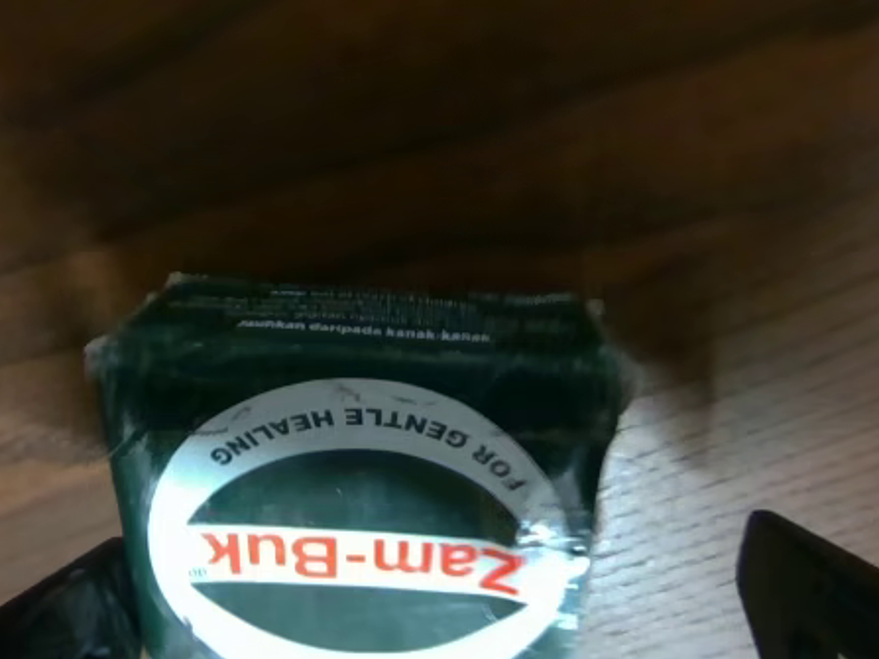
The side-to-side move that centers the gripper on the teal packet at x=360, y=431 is 0.8 centimeters to the left.
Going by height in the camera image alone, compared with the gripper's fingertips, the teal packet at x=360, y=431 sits higher.
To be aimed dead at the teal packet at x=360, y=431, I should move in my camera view up.
